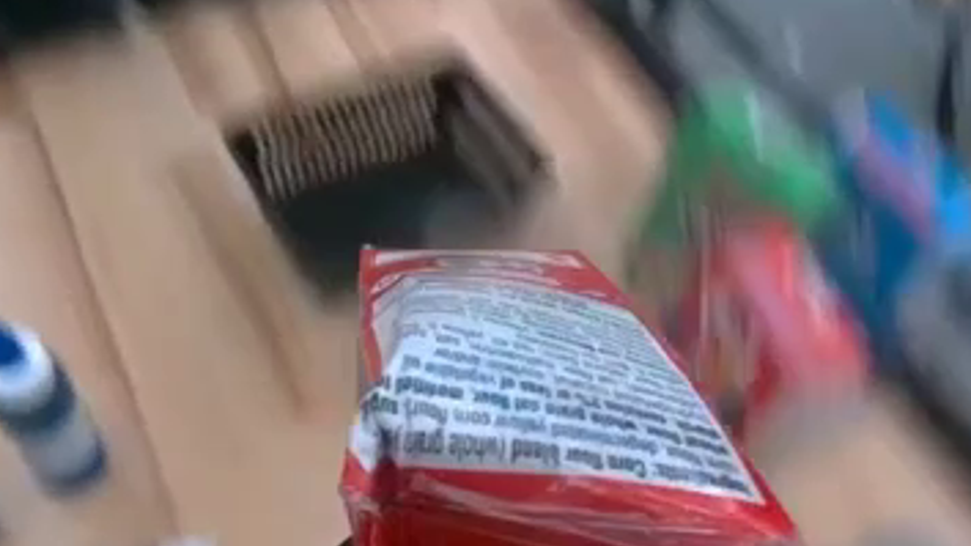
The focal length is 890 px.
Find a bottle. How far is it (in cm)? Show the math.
Position in the image: (23, 380)
Edge pixels: (3, 424), (69, 380)
Apparent size = sqrt((69 - 3)**2 + (424 - 380)**2) = 79 px
True size ~ 3.2 cm
Distance from the camera = focal length * true size / apparent size = 890 * 3.2 / 79 = 36.1 cm
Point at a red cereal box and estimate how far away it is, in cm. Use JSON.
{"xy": [571, 519], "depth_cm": 6.7}
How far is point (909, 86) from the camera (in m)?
2.01
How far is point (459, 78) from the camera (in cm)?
53.1
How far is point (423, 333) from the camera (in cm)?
8.8
